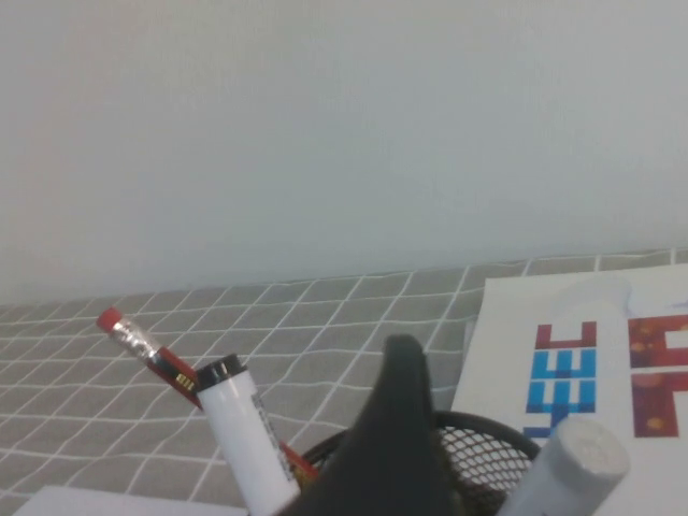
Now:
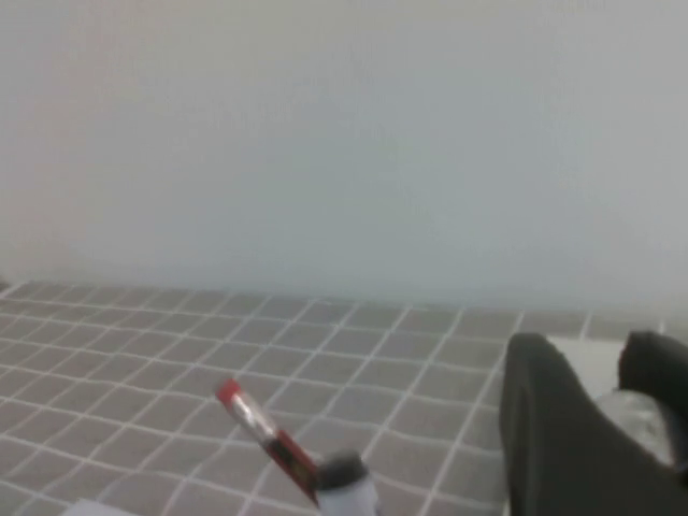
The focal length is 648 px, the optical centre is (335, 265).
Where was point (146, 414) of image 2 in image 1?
[111, 407]
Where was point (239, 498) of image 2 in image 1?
[200, 463]
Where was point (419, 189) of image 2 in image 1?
[355, 159]
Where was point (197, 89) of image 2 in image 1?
[130, 90]
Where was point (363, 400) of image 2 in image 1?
[318, 363]
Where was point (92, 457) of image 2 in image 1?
[59, 452]
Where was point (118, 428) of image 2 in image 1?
[84, 423]
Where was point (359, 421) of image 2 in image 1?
[314, 382]
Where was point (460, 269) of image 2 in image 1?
[405, 232]
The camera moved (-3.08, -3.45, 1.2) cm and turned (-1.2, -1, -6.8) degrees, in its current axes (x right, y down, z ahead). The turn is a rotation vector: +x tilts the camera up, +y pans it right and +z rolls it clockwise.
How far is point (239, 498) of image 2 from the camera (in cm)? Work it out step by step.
In image 1: (200, 463)
Lens distortion: small
Corrected for the turn = (200, 463) rotated by (1.2, 1, 6.8) degrees = (191, 431)
Parallax in y = 431 - 498 = -67 px
Pixels from centre = 431 - 265 = 166 px
Depth = (focal length * move down - pixels from centre * move ahead) / parallax = (648 * (-3.45) - 166 * 1.2) / (-67) = (-2235.6 - 199.2) / (-67) = -2434.8 / (-67) = 36.3 cm
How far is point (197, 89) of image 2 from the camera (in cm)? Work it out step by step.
In image 1: (130, 90)
Lens distortion: small
Corrected for the turn = (130, 90) rotated by (1.2, 1, 6.8) degrees = (164, 54)
Parallax in y = 54 - 89 = -35 px
Pixels from centre = 54 - 265 = -211 px
Depth = (focal length * move down - pixels from centre * move ahead) / parallax = (648 * (-3.45) - (-211) * 1.2) / (-35) = (-2235.6 - (-253.2)) / (-35) = -1982.4 / (-35) = 56.6 cm
